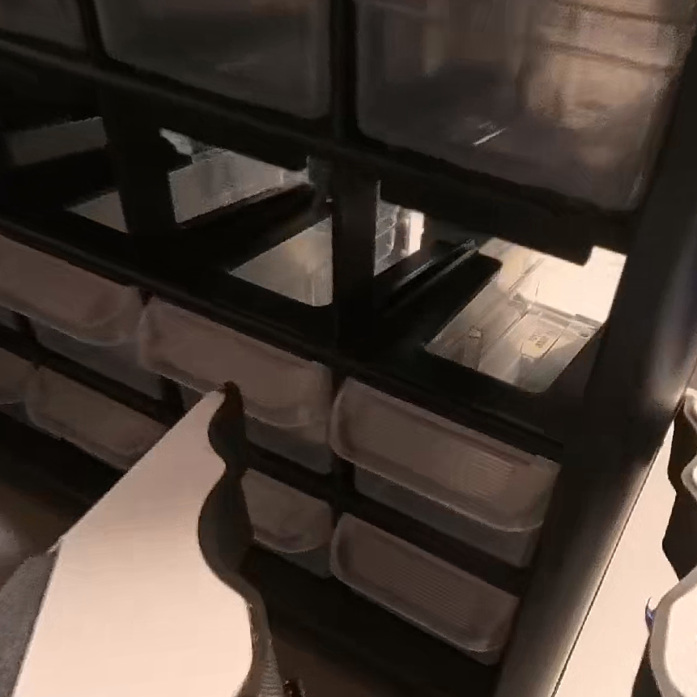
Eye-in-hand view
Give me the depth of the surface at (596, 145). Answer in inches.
3.8 in.
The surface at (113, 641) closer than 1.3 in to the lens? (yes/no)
No.
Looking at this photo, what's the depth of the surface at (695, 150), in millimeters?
84 mm.
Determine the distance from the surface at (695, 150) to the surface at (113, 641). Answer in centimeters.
9.4 cm.
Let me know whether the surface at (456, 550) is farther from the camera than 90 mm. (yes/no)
Yes.
